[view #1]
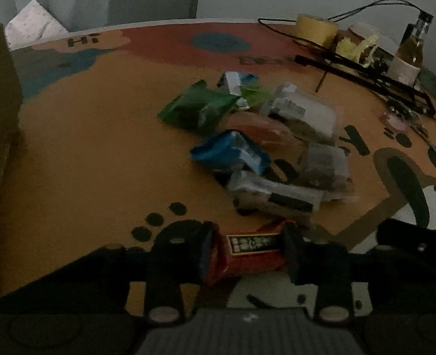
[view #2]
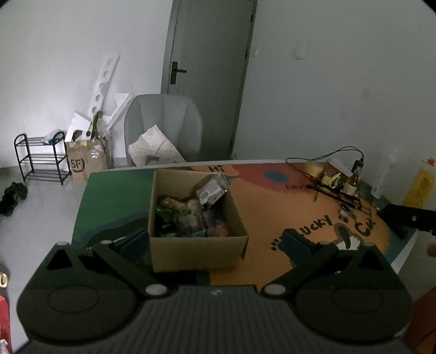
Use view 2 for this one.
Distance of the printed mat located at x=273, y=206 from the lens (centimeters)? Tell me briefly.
56.2 centimetres from the camera.
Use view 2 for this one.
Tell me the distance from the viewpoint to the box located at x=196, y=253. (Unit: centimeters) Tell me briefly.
30.2 centimetres, roughly.
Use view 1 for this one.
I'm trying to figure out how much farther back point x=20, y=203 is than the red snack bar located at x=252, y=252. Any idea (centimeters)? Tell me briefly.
4.5 centimetres farther.
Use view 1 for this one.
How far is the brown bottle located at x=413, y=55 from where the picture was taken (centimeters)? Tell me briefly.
The brown bottle located at x=413, y=55 sits about 36.4 centimetres away.
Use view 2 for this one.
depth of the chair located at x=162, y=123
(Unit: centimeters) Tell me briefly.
About 119.2 centimetres from the camera.
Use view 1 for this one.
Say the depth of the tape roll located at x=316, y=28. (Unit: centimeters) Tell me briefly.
I'd say 44.1 centimetres.
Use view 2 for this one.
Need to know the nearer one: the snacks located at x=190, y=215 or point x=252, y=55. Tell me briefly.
The snacks located at x=190, y=215 is nearer.
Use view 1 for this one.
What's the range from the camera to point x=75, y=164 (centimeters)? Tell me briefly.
Looks like 21.0 centimetres.
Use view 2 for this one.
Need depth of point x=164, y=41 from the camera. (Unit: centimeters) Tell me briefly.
Depth: 157.0 centimetres.
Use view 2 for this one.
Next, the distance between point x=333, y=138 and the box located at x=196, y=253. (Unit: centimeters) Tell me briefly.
That's roughly 113.7 centimetres.
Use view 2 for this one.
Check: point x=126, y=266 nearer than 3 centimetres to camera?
No
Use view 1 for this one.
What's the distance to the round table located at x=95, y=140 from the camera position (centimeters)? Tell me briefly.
About 23.1 centimetres from the camera.
